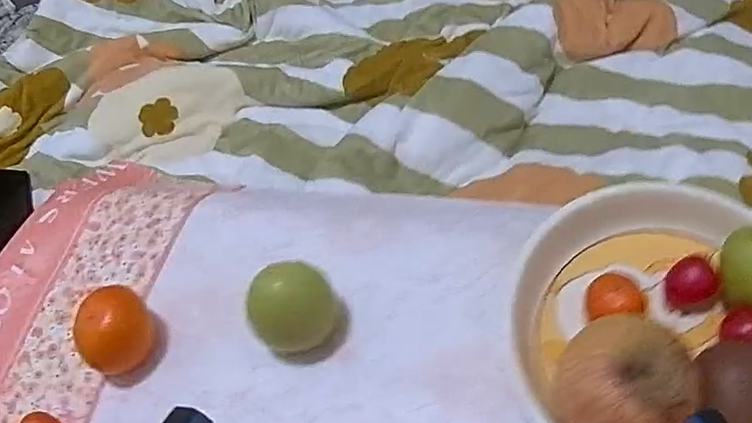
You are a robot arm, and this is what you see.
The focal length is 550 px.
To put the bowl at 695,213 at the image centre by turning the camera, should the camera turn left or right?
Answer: right
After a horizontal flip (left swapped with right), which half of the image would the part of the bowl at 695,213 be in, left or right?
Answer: left
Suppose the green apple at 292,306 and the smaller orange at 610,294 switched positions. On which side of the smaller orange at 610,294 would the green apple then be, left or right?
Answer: right
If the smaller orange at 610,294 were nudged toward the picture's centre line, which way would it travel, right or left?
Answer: left
